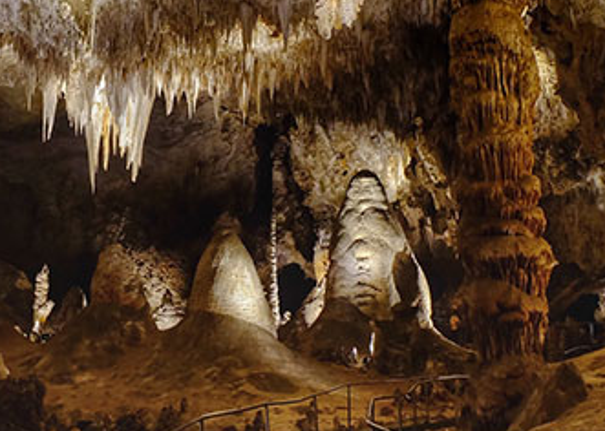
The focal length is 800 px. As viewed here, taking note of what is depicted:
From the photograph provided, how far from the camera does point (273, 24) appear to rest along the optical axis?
12.4 meters

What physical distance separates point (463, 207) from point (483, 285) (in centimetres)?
92

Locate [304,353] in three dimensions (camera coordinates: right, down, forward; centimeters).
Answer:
(3, 255, 1515)

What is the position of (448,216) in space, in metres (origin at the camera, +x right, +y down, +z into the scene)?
(3.20, -0.01, 17.60)

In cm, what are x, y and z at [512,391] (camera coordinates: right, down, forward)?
(209, 174, 815)

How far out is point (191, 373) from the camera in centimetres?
1331

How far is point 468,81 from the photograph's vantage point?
877 cm

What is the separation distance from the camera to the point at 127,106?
1311 cm

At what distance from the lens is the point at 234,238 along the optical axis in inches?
617

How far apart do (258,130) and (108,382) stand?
26.9 feet

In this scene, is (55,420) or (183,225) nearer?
(55,420)

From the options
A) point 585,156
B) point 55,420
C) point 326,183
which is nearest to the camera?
point 55,420

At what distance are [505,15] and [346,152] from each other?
9.00 metres

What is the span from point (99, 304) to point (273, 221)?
204 inches

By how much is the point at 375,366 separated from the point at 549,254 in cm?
631

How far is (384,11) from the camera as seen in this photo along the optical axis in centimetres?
1348

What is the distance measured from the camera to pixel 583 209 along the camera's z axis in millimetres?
16598

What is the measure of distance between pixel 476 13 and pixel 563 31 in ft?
14.9

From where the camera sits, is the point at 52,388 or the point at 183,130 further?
the point at 183,130

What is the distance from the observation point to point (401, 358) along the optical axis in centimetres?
1428

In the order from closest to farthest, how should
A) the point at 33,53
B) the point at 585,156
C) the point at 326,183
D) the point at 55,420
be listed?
the point at 55,420 < the point at 33,53 < the point at 585,156 < the point at 326,183

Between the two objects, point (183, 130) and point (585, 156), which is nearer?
point (585, 156)

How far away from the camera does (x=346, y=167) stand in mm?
17843
